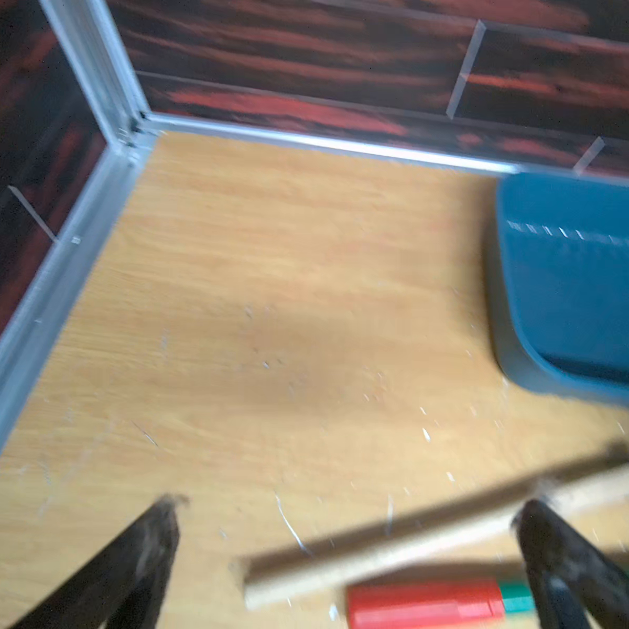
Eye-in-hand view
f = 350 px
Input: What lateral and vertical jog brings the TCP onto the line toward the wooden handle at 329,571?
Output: Left: 0.5 cm / down: 19.8 cm
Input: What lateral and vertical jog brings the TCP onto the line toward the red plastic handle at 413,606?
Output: Right: 5.7 cm / down: 20.7 cm
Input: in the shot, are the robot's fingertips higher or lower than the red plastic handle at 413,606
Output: Higher
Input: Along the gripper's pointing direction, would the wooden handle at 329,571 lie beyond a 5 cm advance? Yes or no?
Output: Yes
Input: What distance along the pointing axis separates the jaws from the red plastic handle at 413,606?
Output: 7.9 cm
